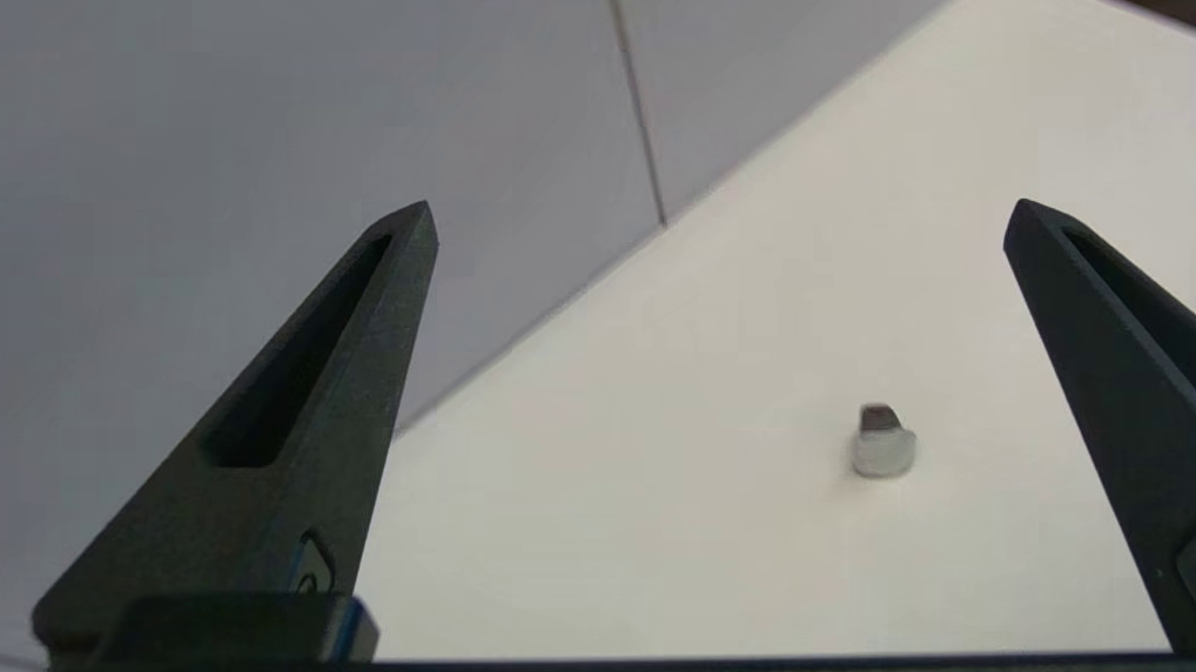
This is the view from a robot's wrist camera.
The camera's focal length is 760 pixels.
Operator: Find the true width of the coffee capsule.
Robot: roughly 3.2 centimetres
